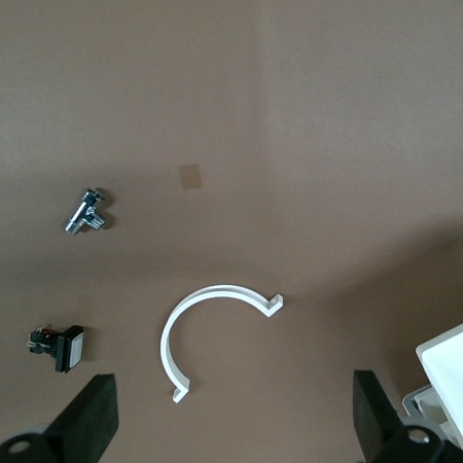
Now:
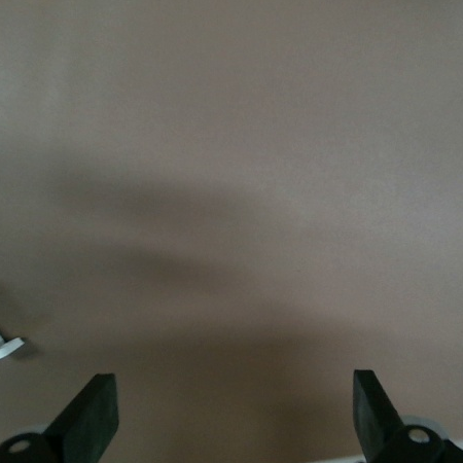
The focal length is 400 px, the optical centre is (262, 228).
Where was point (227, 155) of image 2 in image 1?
[386, 124]
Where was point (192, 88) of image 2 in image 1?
[351, 85]
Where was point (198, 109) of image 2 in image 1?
[358, 98]
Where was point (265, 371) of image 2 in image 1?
[445, 263]
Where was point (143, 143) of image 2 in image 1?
[327, 134]
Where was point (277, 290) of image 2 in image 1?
[441, 206]
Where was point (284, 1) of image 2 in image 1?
[398, 1]
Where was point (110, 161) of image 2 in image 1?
[307, 154]
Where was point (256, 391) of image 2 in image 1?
[442, 278]
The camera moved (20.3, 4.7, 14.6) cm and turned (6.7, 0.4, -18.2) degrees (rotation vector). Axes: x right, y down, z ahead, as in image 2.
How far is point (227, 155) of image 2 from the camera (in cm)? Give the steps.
Same point in image 1: (386, 124)
Lens distortion: small
Without the rotation = (386, 124) rotated by (-6.7, -0.4, 18.2) degrees = (399, 214)
Shift in x = 399 - 227 = 172 px
Pixels from centre = 399 - 262 = 137 px
Depth = (focal length * move right - pixels from centre * move ahead) / shift = (400 * 20.3 - 137 * 14.6) / 172 = (8120 - 2000.2) / 172 = 6119.8 / 172 = 35.6 cm
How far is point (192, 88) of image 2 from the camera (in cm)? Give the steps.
Same point in image 1: (351, 85)
Lens distortion: small
Without the rotation = (351, 85) rotated by (-6.7, -0.4, 18.2) degrees = (377, 168)
Shift in x = 377 - 192 = 185 px
Pixels from centre = 377 - 262 = 115 px
Depth = (focal length * move right - pixels from centre * move ahead) / shift = (400 * 20.3 - 115 * 14.6) / 185 = (8120 - 1679) / 185 = 6441 / 185 = 34.8 cm
